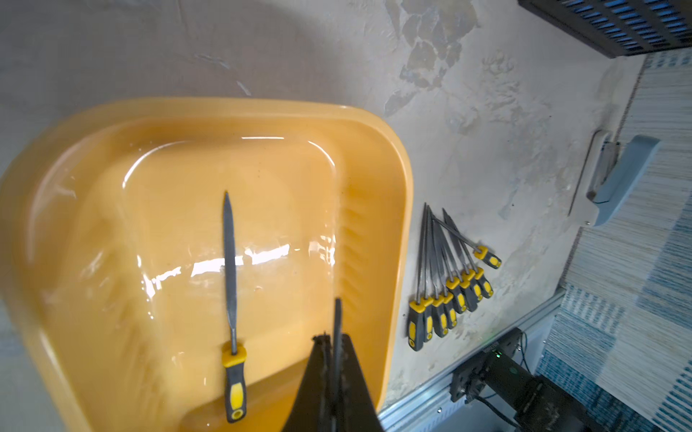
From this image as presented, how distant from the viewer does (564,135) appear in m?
0.36

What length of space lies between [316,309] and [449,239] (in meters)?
0.18

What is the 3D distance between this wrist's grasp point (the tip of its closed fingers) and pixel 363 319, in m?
0.11

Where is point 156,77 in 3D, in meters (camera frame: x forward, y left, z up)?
(0.125, 0.094, 0.065)

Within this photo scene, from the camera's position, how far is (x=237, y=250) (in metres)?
0.17

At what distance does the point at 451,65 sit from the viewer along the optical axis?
8.60 inches

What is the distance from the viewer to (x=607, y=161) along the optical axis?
1.350 feet

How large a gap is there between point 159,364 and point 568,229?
67.7 centimetres

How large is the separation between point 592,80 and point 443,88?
31.8 cm

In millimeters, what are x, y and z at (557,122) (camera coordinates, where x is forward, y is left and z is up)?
(341, -313, 116)

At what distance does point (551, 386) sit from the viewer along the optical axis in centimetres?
38.5

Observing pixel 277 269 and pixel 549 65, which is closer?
pixel 277 269

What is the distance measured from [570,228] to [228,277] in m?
0.64

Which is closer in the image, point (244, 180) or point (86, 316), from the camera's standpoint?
point (86, 316)

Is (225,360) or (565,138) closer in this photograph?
(225,360)

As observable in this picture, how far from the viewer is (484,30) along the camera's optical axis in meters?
0.23

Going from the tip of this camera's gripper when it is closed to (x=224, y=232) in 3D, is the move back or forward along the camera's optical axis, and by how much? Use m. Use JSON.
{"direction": "forward", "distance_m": 0.065}

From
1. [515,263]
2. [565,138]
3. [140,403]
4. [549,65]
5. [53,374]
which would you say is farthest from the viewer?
[515,263]

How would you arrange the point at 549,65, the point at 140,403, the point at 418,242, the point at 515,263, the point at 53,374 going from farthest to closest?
the point at 515,263 → the point at 549,65 → the point at 418,242 → the point at 140,403 → the point at 53,374

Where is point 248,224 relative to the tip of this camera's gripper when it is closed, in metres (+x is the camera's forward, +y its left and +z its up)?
(0.072, 0.061, 0.041)

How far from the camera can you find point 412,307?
29.4 cm

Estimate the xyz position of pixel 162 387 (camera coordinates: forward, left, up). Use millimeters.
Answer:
(170, 123, -118)

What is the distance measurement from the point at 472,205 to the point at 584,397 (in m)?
0.68

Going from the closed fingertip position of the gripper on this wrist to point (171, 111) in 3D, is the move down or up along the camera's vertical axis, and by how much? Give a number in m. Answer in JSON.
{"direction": "up", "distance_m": 0.082}

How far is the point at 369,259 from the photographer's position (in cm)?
18.2

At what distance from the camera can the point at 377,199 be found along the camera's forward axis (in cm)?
16.3

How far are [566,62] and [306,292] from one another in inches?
16.35
